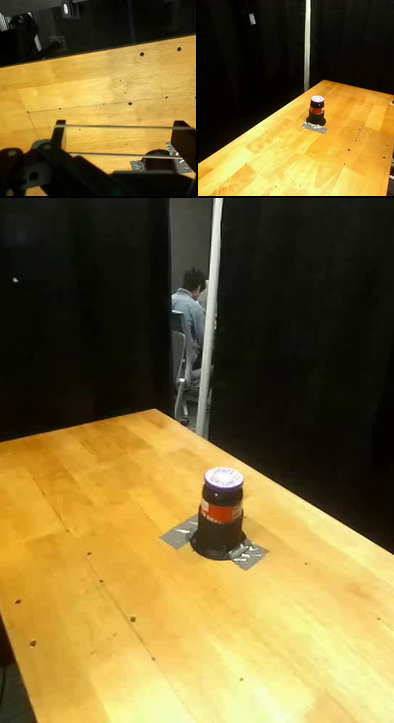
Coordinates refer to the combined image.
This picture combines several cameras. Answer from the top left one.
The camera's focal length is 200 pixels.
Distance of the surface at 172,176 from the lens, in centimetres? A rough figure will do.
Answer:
about 10 centimetres
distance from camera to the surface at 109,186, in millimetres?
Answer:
about 76 millimetres
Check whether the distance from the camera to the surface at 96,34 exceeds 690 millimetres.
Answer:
yes
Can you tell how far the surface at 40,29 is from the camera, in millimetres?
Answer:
about 1276 millimetres
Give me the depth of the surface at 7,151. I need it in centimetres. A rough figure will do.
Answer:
about 10 centimetres
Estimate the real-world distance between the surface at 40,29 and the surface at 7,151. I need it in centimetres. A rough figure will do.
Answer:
about 131 centimetres
